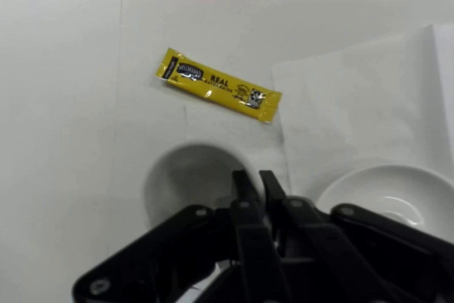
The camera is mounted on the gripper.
For my lab report, what is the width of the yellow mayonnaise packet (centimetres)?
2.7
Kindly provide the distance between the white coffee cup at (192, 176) and the yellow mayonnaise packet at (220, 86). Measure in centimetres.
9.7
real length of the yellow mayonnaise packet (centimetres)?
11.1
